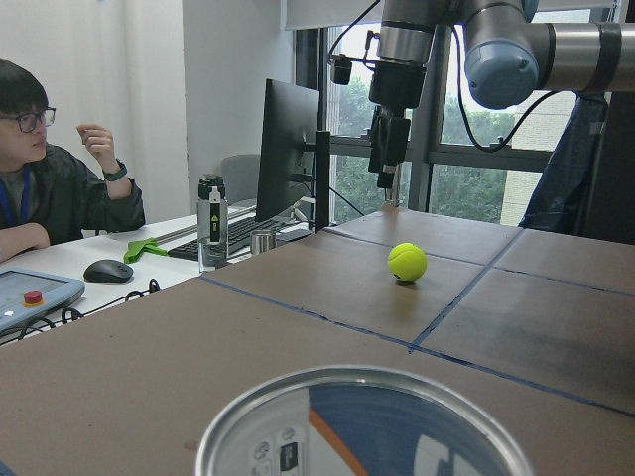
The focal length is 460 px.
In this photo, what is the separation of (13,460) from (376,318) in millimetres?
449

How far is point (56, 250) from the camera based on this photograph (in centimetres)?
122.0

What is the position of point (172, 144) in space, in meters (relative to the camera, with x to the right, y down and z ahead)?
(-0.748, -0.495, 2.370)

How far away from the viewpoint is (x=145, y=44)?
2.299 meters

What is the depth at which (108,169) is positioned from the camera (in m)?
1.270

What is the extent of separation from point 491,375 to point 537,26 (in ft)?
1.280

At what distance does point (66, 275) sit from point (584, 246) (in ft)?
3.946

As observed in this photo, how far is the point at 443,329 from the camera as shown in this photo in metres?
0.640

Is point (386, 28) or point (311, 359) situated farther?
point (386, 28)

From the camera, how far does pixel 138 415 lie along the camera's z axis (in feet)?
1.450

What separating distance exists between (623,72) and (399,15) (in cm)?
26.4

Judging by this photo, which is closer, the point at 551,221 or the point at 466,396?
the point at 466,396

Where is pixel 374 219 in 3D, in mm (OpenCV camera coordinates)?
(156, -58, 1274)

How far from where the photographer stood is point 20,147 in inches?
43.97

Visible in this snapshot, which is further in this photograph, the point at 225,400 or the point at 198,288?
the point at 198,288

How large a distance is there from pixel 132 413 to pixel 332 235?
0.714 m

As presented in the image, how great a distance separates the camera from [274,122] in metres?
1.041

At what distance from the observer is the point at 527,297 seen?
76.4cm

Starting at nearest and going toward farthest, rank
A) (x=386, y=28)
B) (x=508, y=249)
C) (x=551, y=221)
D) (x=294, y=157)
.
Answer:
(x=386, y=28) → (x=508, y=249) → (x=294, y=157) → (x=551, y=221)

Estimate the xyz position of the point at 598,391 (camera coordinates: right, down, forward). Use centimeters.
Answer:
(31.1, 16.7, 50.9)

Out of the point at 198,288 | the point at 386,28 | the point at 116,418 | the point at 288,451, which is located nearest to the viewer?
the point at 288,451

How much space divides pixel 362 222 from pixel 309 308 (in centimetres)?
57.9

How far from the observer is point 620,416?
0.465 meters
